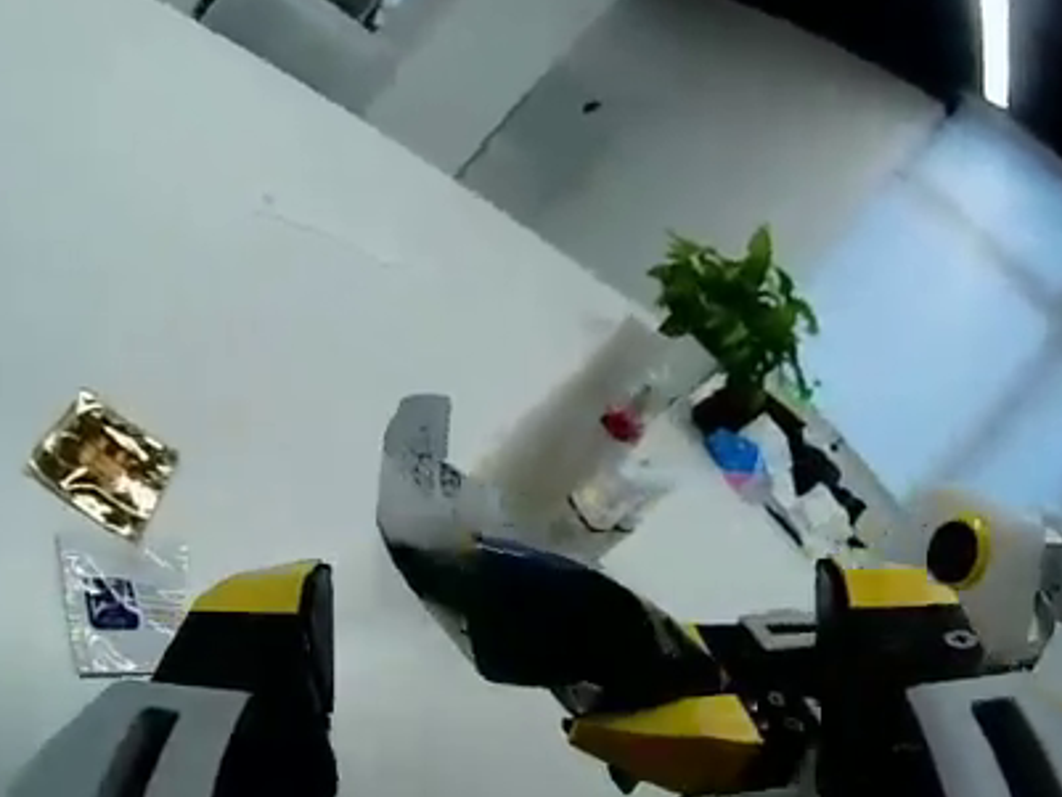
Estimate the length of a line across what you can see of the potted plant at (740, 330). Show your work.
Real span ≈ 33.8 cm
Edges: (712, 247), (767, 405)
Span in the image = √((767 - 712)² + (405 - 247)²) = 167 px
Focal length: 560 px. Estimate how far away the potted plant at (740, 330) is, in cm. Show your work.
Distance = focal length · real span / span in the image = 560 · 33.8 / 167 = 113.3 cm
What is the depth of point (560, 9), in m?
2.583
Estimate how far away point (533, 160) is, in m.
3.335
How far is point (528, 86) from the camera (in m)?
2.860
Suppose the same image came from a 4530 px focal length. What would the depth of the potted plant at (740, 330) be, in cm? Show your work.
Distance = focal length · real span / span in the image = 4530 · 33.8 / 167 = 916.9 cm
